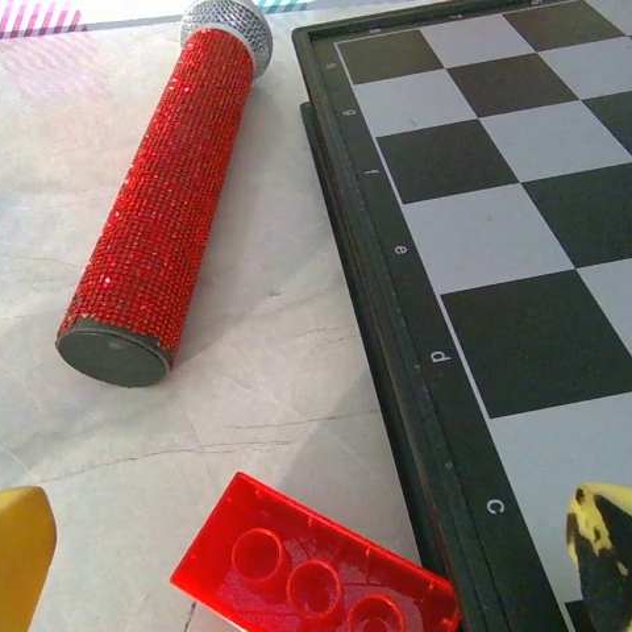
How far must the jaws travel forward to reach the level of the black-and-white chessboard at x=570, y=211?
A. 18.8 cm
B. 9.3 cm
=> B
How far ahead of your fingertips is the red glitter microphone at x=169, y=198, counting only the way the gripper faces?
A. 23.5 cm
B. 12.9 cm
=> B
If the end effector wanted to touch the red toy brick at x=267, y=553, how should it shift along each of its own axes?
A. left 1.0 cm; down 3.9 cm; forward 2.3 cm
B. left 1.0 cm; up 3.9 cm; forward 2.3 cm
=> A
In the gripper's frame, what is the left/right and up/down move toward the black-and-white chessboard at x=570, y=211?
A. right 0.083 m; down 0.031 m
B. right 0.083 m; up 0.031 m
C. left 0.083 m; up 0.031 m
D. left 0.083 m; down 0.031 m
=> B
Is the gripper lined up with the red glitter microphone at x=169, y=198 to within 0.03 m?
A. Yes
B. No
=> B
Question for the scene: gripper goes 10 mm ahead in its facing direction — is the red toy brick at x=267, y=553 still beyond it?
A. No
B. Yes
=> B
